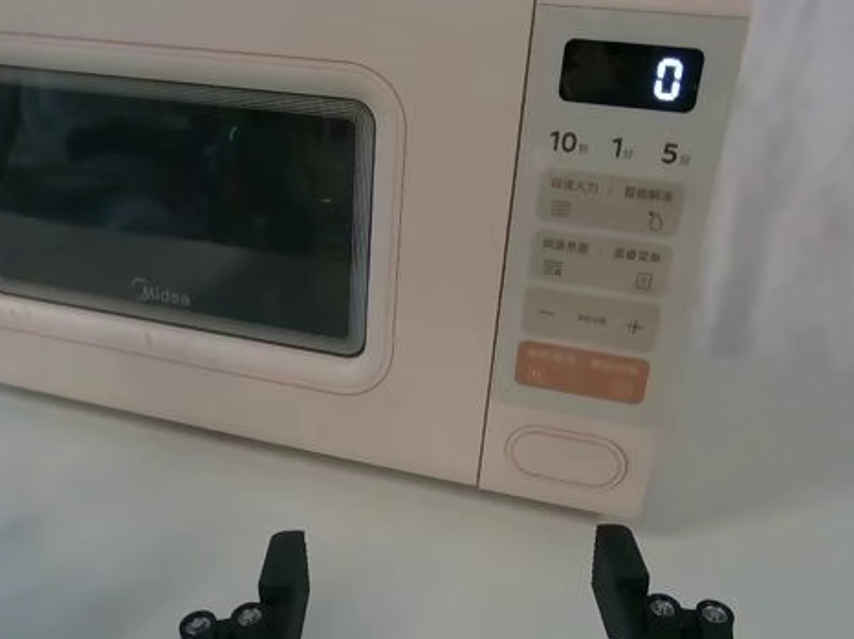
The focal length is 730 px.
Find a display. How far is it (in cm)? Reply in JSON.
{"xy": [620, 75], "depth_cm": 28.3}
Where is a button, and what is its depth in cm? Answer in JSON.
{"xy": [583, 460], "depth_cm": 34.7}
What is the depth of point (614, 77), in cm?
28.3
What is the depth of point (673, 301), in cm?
30.9
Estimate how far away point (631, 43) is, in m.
0.278
